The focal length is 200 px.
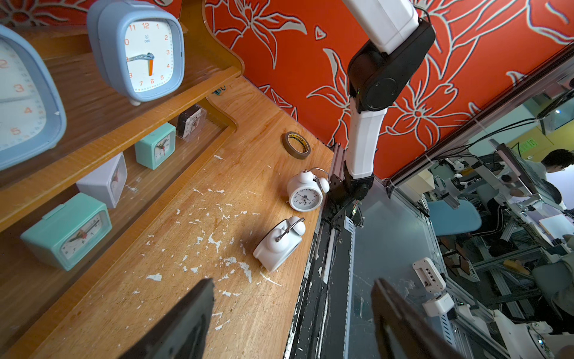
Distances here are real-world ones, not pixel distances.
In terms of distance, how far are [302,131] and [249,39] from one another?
0.378m

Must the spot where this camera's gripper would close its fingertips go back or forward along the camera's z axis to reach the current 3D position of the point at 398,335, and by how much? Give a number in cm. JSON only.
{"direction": "back", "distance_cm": 2.7}

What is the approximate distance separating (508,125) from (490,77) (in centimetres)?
15.3

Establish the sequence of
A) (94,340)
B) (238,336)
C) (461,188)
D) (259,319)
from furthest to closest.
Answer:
1. (461,188)
2. (259,319)
3. (238,336)
4. (94,340)

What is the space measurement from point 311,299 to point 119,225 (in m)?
0.353

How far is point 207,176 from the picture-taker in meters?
0.427

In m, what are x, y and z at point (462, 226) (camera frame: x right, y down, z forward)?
(1.262, 0.364, 1.473)

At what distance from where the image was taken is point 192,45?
1.372 ft

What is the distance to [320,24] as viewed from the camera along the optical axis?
0.662 m

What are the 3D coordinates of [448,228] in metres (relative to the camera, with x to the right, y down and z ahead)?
(1.188, 0.387, 1.507)

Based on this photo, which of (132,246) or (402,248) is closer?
(132,246)

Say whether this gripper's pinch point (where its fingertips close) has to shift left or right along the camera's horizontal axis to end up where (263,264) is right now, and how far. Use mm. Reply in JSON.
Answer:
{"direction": "left", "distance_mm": 46}

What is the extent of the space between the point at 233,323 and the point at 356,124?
0.386 m

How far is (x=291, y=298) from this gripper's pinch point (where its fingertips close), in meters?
0.327

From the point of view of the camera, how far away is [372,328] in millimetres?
83

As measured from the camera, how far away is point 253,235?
0.406m

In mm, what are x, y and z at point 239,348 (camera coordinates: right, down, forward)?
(-75, 239, 294)

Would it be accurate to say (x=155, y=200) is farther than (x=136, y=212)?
Yes

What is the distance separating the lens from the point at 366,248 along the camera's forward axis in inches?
22.70

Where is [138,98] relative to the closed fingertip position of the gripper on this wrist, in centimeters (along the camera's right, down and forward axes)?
(-17.8, -13.2, 13.9)

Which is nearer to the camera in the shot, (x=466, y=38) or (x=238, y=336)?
(x=238, y=336)

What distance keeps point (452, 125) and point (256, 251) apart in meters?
0.765

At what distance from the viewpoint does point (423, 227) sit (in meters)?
0.853

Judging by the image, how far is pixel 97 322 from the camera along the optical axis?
23.6 centimetres

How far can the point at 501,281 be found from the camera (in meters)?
2.395

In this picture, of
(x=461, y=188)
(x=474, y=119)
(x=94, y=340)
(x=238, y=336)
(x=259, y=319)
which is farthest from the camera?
(x=461, y=188)

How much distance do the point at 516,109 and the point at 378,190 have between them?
46.2 centimetres
